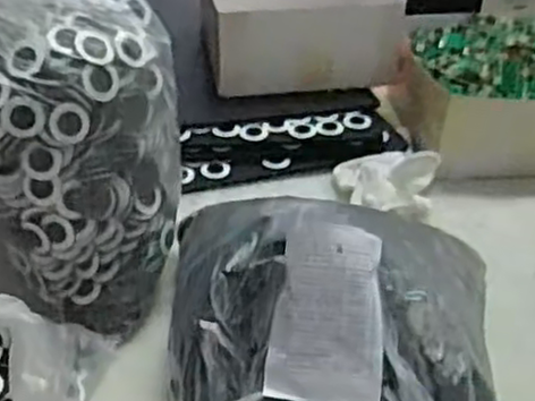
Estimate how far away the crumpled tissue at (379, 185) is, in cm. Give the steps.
Edge pixels: (331, 177), (435, 177)
Actual size ~ 10.0 cm
Size in pixels = 435 - 331 = 104 px
Focal length ~ 790 px
Distance = focal length * actual size / size in pixels = 790 * 10.0 / 104 = 76.0 cm
